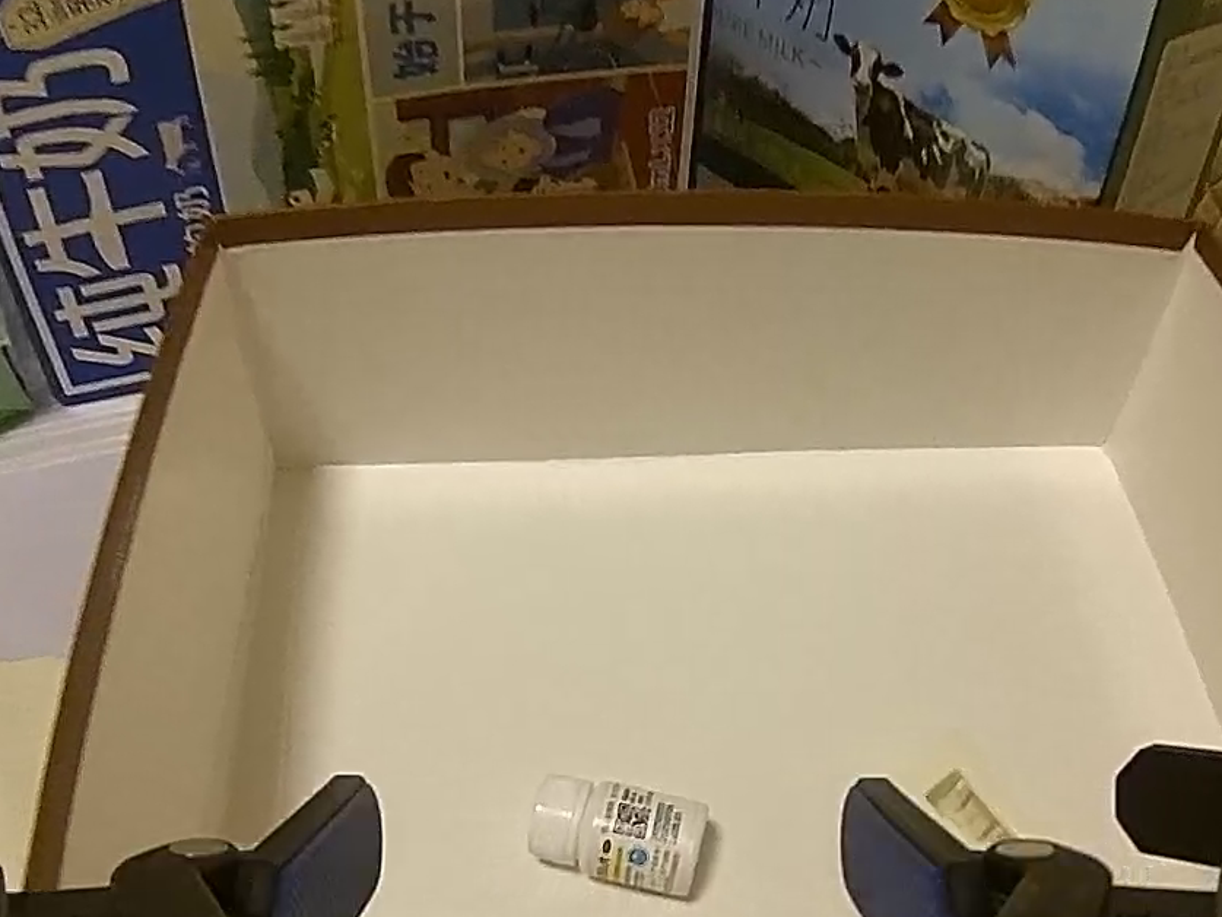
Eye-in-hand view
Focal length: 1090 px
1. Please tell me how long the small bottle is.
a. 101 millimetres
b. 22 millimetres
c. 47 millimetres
c
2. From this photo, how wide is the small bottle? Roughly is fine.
28 millimetres
